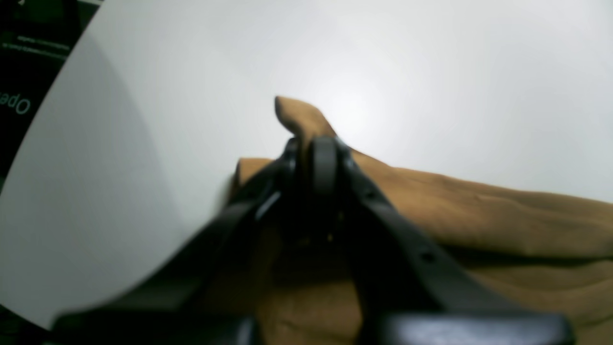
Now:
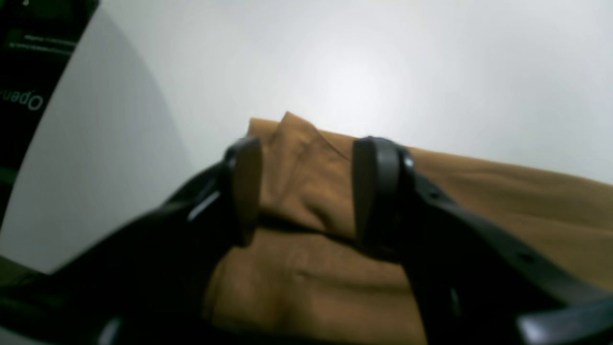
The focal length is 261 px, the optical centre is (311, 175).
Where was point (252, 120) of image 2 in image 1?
[241, 159]
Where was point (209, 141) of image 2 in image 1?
[195, 181]
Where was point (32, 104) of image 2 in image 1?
[20, 108]
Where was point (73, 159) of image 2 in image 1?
[51, 198]
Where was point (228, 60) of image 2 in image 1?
[218, 94]
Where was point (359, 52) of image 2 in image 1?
[353, 88]
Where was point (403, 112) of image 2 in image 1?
[395, 152]
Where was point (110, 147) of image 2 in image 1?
[91, 186]
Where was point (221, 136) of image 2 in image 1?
[208, 175]
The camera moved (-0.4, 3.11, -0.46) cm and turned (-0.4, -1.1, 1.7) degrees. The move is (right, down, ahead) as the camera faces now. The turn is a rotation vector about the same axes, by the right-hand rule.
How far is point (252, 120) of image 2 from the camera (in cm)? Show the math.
Match in image 1: (241, 159)
Lens distortion: small
With the camera's turn undone = (241, 159) rotated by (0.4, 1.1, -1.7) degrees = (246, 159)
Disparity in y = 159 - 120 = 39 px
Pixels from centre = 159 - 175 = -16 px
Depth = (focal length * move down - pixels from centre * move ahead) / disparity = (261 * 3.11 - (-16) * (-0.46)) / 39 = (811.71 - 7.36) / 39 = 804.35 / 39 = 20.6 cm
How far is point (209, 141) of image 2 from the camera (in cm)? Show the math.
Match in image 1: (195, 181)
Lens distortion: small
With the camera's turn undone = (195, 181) rotated by (0.4, 1.1, -1.7) degrees = (201, 182)
Disparity in y = 182 - 141 = 41 px
Pixels from centre = 182 - 175 = 7 px
Depth = (focal length * move down - pixels from centre * move ahead) / disparity = (261 * 3.11 - 7 * (-0.46)) / 41 = (811.71 - (-3.22)) / 41 = 814.93 / 41 = 19.9 cm
